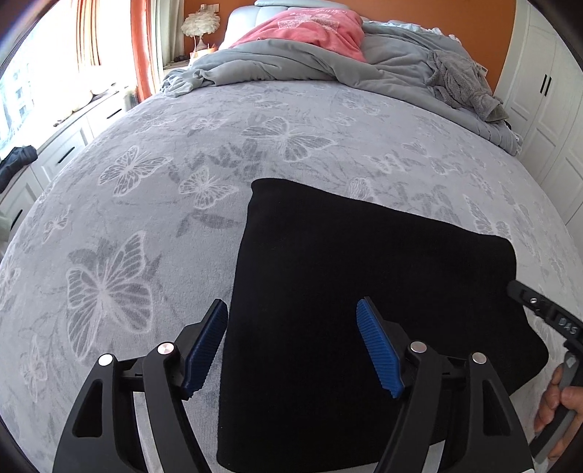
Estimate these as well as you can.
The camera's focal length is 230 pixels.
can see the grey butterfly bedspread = Yes
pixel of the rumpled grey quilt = 292,60
